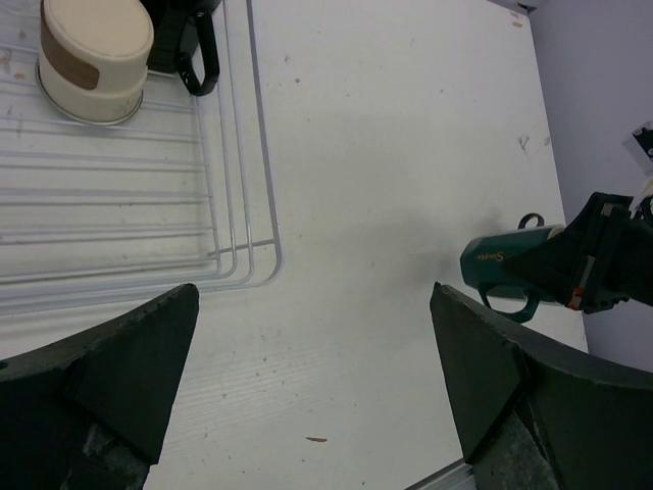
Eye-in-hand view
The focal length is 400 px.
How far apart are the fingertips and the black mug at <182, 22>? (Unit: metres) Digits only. 0.290
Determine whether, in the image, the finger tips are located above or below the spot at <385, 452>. above
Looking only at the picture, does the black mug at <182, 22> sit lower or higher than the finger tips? higher
